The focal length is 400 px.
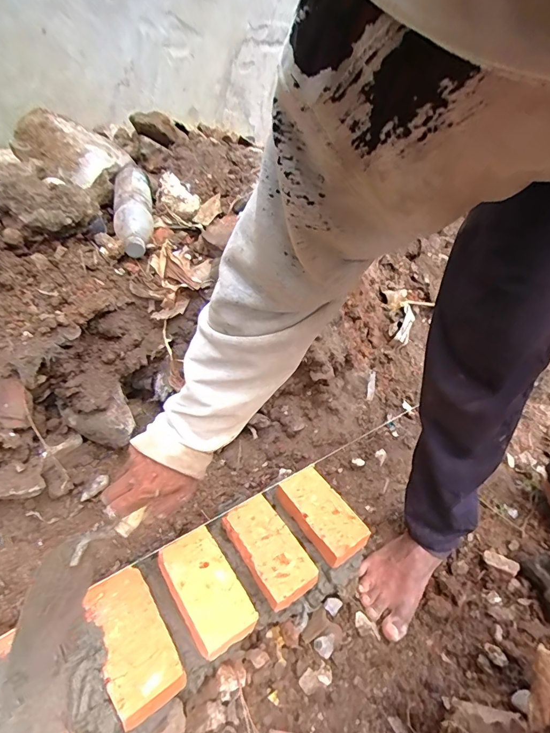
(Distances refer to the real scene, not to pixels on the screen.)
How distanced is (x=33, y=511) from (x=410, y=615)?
595mm

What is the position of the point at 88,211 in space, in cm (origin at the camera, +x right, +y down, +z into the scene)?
(-29.1, -24.2, 62.0)

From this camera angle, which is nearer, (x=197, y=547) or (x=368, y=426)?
(x=197, y=547)

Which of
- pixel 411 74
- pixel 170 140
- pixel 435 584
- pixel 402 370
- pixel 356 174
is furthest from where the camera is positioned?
pixel 402 370

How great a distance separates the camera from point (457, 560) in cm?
71.4

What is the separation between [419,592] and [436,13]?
0.710 m

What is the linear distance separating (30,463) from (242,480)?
1.195 ft

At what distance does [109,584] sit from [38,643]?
0.126 meters

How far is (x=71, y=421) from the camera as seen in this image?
0.644 metres

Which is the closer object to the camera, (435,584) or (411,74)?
(411,74)

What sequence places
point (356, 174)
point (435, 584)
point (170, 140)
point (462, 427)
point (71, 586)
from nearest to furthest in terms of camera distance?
point (356, 174), point (71, 586), point (462, 427), point (435, 584), point (170, 140)

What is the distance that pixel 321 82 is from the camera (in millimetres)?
205

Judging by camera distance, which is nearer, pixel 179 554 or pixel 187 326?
pixel 179 554

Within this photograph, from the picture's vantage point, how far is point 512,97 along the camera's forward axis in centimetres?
18.6

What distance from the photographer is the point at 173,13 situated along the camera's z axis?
1553mm

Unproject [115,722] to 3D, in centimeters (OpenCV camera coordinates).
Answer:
(-17.0, 38.1, 43.0)

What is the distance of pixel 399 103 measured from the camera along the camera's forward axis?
0.198m

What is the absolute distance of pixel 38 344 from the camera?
561mm

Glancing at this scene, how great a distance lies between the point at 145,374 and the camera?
27.52 inches

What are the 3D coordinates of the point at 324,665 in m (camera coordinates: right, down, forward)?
(0.067, 0.408, 0.548)

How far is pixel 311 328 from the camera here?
1.239 feet

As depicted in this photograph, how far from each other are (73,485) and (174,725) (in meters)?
0.352

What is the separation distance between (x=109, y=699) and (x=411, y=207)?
1.869 feet
